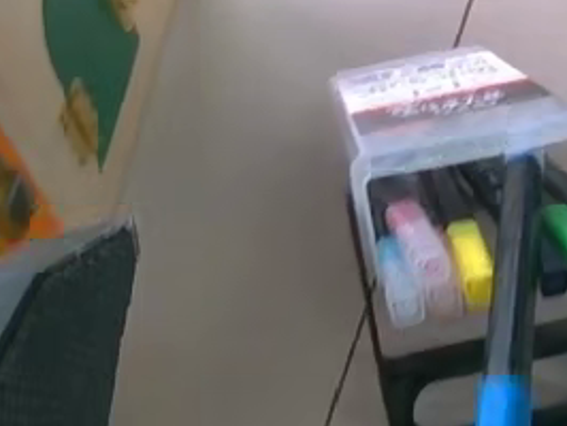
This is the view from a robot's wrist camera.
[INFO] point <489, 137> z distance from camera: 9.2 in
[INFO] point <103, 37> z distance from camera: 13.0 in
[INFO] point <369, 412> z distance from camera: 11.2 in
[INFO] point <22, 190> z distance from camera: 9.8 in
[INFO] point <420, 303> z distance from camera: 8.8 in
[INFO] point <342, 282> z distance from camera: 12.4 in
